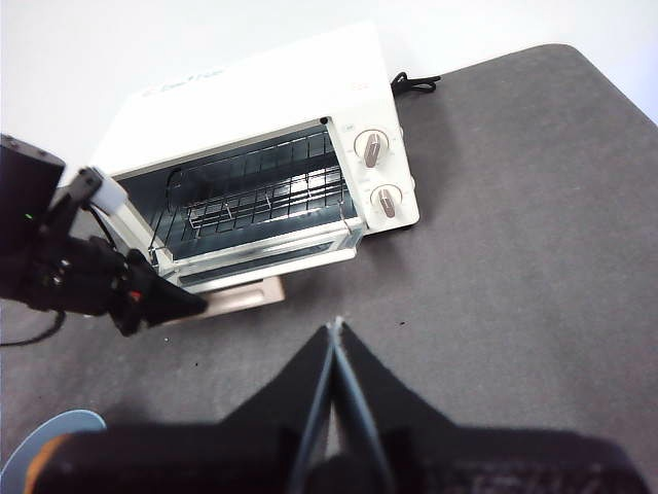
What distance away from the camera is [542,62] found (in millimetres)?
796

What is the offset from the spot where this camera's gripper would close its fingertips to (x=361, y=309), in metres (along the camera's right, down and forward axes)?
(0.028, 0.048, 0.402)

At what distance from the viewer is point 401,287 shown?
0.541 meters

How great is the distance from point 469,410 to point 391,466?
39.1 centimetres

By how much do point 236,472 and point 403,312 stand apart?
1.558 feet

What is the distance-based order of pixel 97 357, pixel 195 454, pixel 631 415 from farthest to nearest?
pixel 97 357, pixel 631 415, pixel 195 454

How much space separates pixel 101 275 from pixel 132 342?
22.7 centimetres

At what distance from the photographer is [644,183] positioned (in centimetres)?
54.9

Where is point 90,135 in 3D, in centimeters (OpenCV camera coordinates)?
(-47.7, -21.4, 90.3)

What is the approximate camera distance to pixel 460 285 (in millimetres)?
521

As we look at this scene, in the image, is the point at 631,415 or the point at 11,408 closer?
the point at 631,415

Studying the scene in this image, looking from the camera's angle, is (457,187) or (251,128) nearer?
(251,128)

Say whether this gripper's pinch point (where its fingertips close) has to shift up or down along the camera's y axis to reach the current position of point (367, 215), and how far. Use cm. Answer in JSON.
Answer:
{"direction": "up", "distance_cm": 6.2}

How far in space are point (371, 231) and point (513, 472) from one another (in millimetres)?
527

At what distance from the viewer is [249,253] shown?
598 millimetres

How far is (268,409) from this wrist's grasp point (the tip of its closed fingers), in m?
0.052

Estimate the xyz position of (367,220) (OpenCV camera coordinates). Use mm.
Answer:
(37, -30, 565)

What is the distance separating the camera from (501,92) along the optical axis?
2.516 ft

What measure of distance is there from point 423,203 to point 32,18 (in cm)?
69.2

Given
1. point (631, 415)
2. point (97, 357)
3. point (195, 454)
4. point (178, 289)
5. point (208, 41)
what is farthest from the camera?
point (208, 41)

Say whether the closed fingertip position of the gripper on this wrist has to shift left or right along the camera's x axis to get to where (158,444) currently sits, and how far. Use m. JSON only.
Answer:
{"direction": "left", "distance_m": 0.021}

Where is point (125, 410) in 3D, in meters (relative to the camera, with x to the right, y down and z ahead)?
(-0.240, 0.187, 0.529)

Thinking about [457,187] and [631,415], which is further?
[457,187]

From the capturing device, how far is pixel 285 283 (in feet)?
1.962

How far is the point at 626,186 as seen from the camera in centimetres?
55.3

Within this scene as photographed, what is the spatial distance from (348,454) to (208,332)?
502mm

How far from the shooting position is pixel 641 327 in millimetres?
431
